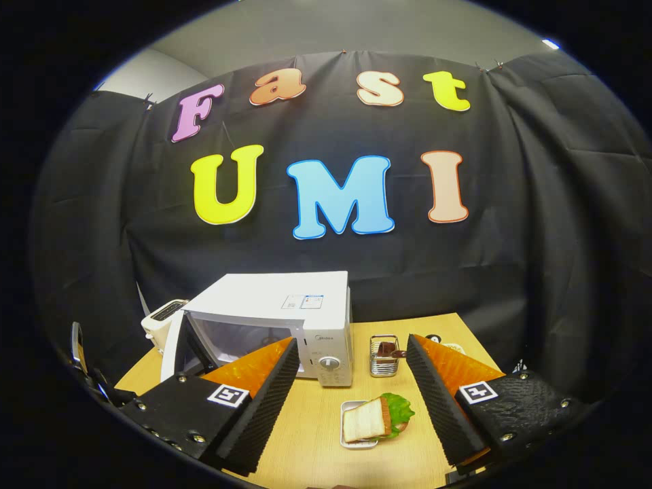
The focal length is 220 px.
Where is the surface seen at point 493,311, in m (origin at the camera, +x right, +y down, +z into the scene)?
(0.664, 0.308, 0.644)

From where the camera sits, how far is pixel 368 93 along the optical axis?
0.652 meters

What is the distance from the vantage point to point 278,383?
9.2cm

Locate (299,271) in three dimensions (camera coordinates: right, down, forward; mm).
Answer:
(-98, 109, 778)

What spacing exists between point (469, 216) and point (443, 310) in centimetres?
42.7

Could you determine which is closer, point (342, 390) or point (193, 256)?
point (342, 390)

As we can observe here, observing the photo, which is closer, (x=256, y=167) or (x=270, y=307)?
(x=270, y=307)

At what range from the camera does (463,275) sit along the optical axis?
70.6 cm

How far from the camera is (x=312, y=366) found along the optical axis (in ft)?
1.424

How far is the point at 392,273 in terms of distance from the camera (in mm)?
745

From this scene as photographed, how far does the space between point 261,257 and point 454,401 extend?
77.8 cm

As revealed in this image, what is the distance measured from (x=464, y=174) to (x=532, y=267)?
0.511 m

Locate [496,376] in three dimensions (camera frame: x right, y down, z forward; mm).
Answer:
(82, 75, 62)

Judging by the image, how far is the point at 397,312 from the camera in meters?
0.754

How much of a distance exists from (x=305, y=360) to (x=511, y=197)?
958 millimetres

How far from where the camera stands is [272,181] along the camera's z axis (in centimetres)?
73.2

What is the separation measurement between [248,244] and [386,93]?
33.98 inches

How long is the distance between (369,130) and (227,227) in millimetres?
659

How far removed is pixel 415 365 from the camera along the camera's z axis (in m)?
0.109

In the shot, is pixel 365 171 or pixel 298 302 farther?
pixel 365 171

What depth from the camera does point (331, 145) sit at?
69.8cm
